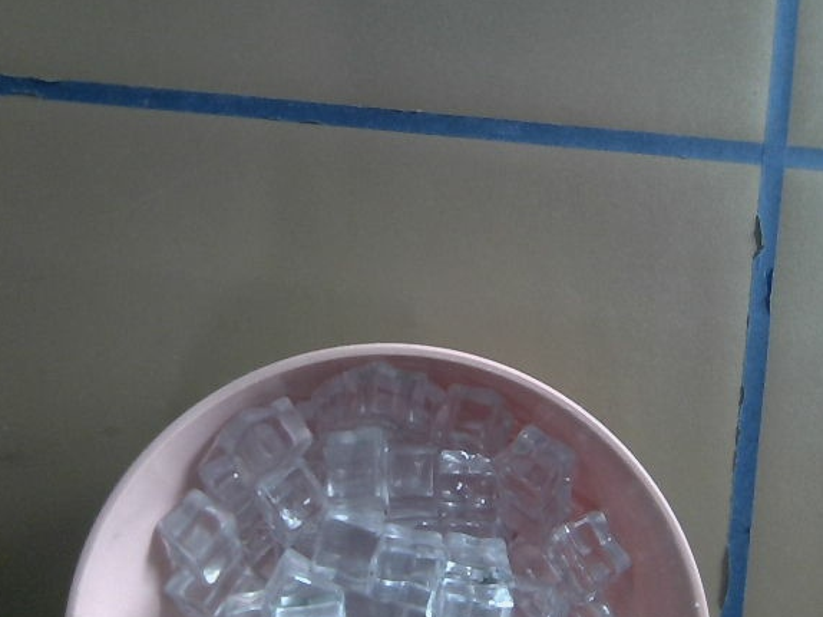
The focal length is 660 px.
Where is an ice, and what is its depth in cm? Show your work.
Location: (535, 467)
Edge pixels: (529, 532), (536, 427)
Size in pixels = sqrt((536 - 529)^2 + (532 - 427)^2) = 105 px
True size: about 4.0 cm
Depth = focal length * true size / size in pixels = 660 * 4.0 / 105 = 25.1 cm
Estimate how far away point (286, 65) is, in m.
0.308
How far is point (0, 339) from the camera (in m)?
0.309
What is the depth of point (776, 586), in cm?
30.4
